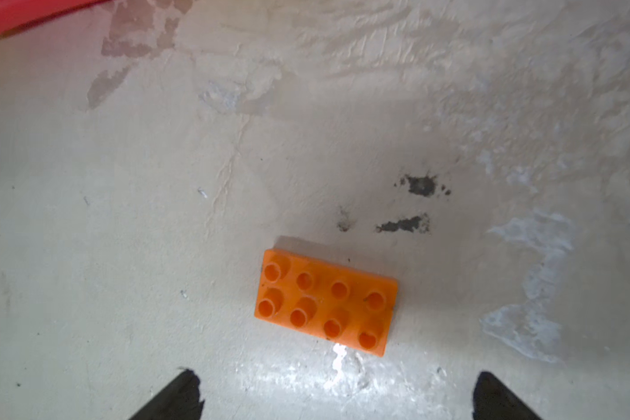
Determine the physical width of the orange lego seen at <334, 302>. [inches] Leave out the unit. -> 1.3
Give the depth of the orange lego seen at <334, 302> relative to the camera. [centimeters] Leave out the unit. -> 13.6
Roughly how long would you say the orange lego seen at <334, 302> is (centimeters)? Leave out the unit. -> 6.3
